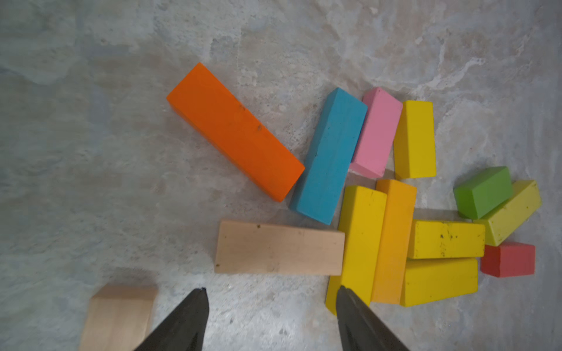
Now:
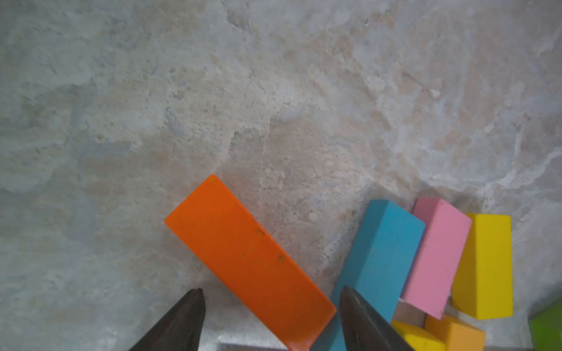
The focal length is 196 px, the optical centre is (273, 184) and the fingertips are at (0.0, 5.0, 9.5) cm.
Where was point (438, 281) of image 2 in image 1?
[378, 148]
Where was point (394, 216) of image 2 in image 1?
[343, 98]
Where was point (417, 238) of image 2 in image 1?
[361, 117]
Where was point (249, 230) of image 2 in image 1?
[233, 105]
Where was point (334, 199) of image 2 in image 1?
[298, 94]
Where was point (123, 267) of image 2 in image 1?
[137, 144]
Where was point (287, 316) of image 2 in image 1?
[267, 170]
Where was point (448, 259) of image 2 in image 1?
[385, 132]
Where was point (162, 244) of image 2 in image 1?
[166, 127]
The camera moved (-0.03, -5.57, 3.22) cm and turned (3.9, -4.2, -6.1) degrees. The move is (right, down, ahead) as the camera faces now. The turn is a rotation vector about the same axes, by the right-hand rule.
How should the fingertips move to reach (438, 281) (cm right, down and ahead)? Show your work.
Same point in image 1: (378, 148)
Lens distortion: small, but non-square pixels can throw off triangulation
Estimated depth ≈ 11.1 cm
Right of the camera ≈ 9.4 cm
Down from the camera ≈ 5.1 cm
From the fingertips = (right, down, depth) - fingertips = (9.4, 5.1, 11.1) - (0.0, 5.0, 9.5) = (9.4, 0.1, 1.6) cm
Would the fingertips close on that exact spot? no
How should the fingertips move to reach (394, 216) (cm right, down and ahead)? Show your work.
Same point in image 1: (343, 98)
Lens distortion: small, but non-square pixels can throw off triangulation
Estimated depth ≈ 10.6 cm
Right of the camera = (x - centre x) × depth / focal length = (394 - 273) × 10.6 / 196 = 6.5 cm
Down from the camera = (y - centre y) × depth / focal length = (216 - 184) × 10.6 / 196 = 1.7 cm
From the fingertips = (right, down, depth) - fingertips = (6.5, 1.7, 10.6) - (0.0, 5.0, 9.5) = (6.5, -3.3, 1.1) cm
Would the fingertips close on that exact spot? no
